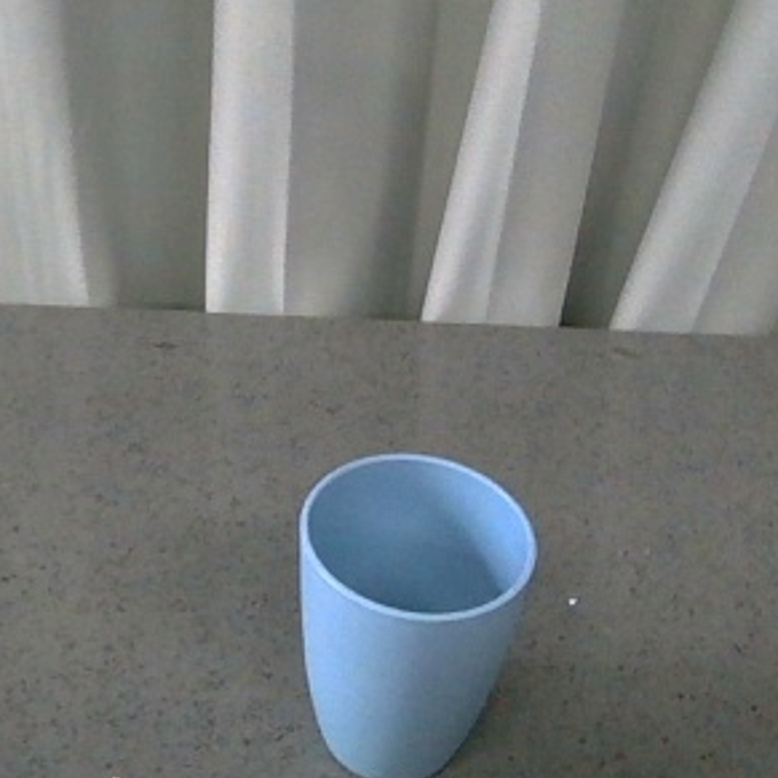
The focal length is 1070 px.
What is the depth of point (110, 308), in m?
0.681
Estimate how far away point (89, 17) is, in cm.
58.5
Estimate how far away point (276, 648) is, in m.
0.446
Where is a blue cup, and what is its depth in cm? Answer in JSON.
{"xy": [418, 546], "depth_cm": 40.5}
